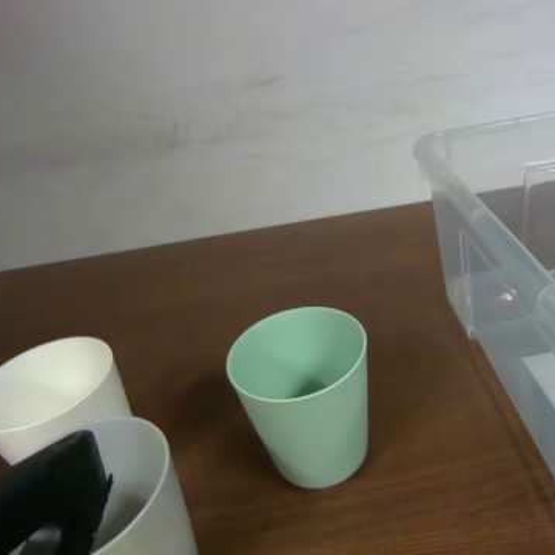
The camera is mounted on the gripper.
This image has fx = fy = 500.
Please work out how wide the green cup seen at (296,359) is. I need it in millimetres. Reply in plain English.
65 millimeters wide.
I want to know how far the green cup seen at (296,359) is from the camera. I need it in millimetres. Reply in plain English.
316 millimeters or so.
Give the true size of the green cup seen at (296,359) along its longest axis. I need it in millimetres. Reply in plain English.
About 101 millimeters, I think.
